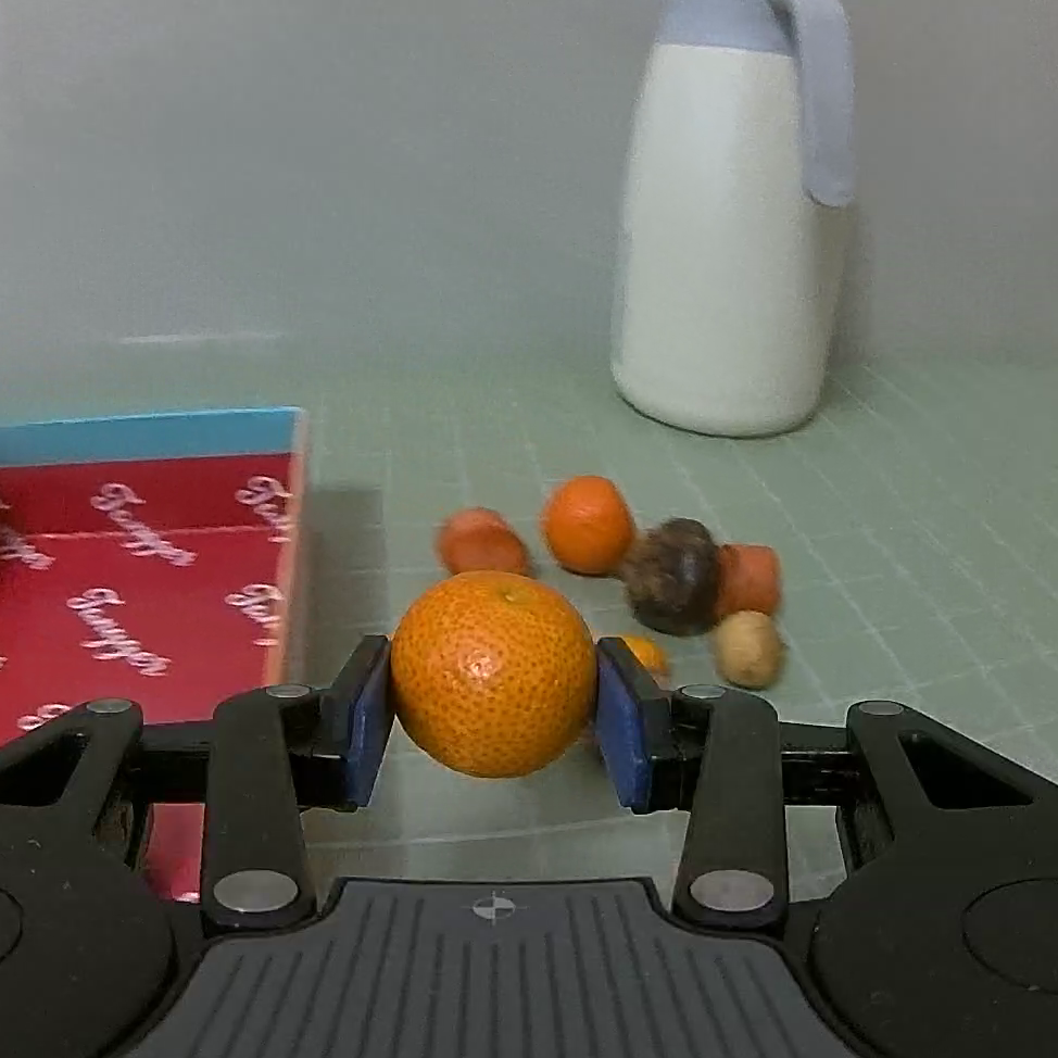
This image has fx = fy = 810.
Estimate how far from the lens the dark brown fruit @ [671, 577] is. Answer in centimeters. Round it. 28 centimeters
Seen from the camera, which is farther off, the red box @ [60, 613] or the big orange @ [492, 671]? The red box
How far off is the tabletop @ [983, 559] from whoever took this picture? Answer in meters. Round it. 0.33 meters
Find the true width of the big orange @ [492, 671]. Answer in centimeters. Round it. 3 centimeters
